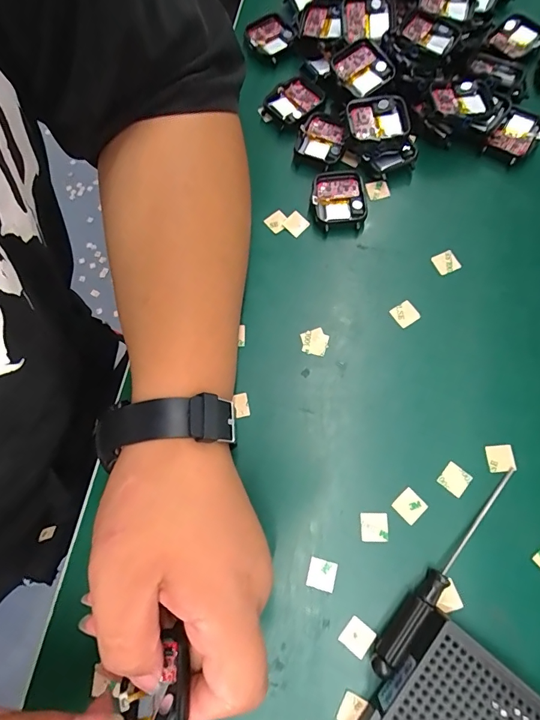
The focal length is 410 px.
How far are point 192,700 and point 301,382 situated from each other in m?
0.17

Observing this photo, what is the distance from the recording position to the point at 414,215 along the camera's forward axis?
305 mm

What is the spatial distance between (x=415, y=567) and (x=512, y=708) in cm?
7.1

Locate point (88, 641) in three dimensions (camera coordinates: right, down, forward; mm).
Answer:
(-106, 164, 240)

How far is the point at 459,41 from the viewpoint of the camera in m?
0.31

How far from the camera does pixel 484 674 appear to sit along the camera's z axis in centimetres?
20.5

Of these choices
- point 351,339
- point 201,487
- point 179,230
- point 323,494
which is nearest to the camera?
point 201,487

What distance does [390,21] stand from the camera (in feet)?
1.05

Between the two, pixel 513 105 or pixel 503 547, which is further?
pixel 513 105

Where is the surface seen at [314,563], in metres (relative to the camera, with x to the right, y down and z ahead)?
(0.025, 0.118, 0.237)

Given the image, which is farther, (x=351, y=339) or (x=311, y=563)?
(x=351, y=339)

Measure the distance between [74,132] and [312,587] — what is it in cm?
28.6

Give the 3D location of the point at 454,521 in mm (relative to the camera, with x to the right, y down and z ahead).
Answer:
(107, 94, 239)

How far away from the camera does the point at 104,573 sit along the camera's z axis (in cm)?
17.0

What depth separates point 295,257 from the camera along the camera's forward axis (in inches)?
11.62

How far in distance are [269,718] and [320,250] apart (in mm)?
284

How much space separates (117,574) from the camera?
16.8 cm

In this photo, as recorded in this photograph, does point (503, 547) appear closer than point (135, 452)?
No

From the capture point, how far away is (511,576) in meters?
0.23

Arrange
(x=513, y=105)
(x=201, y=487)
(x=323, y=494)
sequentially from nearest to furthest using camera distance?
(x=201, y=487) → (x=323, y=494) → (x=513, y=105)

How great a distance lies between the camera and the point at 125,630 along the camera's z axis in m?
0.17

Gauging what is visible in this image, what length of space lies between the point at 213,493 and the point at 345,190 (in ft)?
0.76

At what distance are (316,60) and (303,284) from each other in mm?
196
